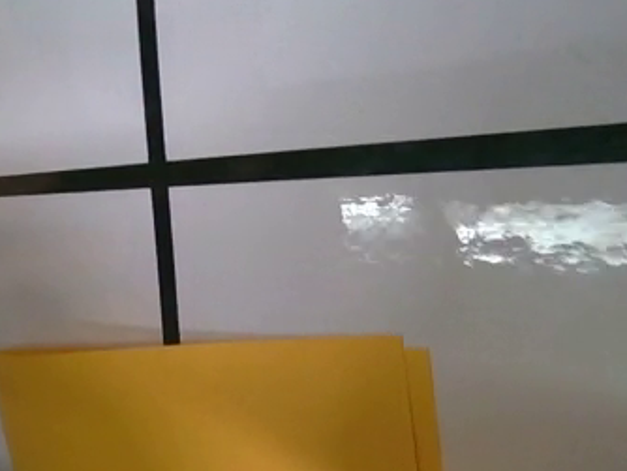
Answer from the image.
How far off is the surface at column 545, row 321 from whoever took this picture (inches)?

3.4

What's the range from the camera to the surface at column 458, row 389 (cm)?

9.3

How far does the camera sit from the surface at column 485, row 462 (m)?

0.092

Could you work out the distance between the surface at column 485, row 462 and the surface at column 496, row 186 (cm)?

3.4

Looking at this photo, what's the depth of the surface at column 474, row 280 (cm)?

9.1

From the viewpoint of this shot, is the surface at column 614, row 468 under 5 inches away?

yep

